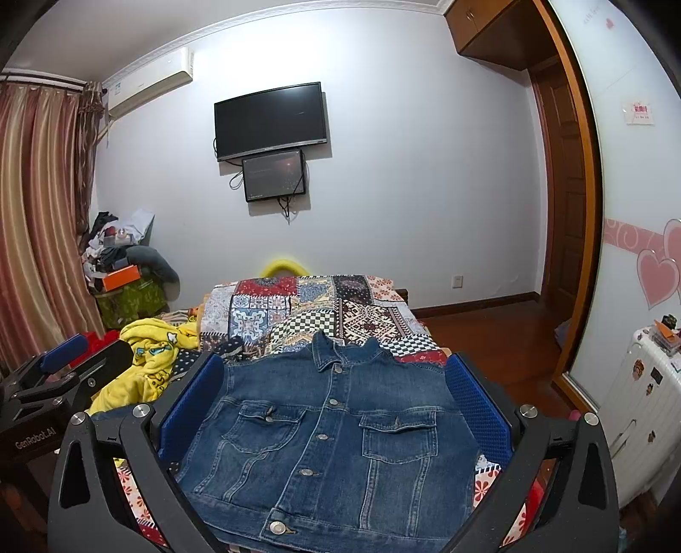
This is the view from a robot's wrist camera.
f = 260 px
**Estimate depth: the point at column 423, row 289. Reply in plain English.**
Estimated at 183 centimeters.

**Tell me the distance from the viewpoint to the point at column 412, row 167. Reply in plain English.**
I'd say 153 centimeters.

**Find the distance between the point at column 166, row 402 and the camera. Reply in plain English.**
It's about 7 centimeters away.

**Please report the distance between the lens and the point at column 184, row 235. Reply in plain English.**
Roughly 162 centimeters from the viewpoint.

